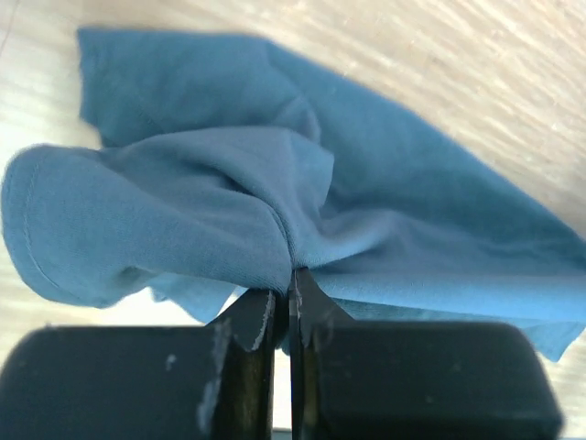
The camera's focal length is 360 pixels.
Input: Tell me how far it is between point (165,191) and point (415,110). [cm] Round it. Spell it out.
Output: twenty-one centimetres
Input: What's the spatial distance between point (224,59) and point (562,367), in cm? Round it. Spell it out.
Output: fifty-eight centimetres
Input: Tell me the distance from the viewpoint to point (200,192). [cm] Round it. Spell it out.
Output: fifteen centimetres
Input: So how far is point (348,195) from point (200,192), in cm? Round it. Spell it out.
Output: fourteen centimetres
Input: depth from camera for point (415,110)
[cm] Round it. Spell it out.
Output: twenty-eight centimetres
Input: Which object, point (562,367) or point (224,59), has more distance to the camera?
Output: point (562,367)
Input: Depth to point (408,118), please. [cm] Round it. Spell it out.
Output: twenty-seven centimetres
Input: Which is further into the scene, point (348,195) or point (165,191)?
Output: point (348,195)
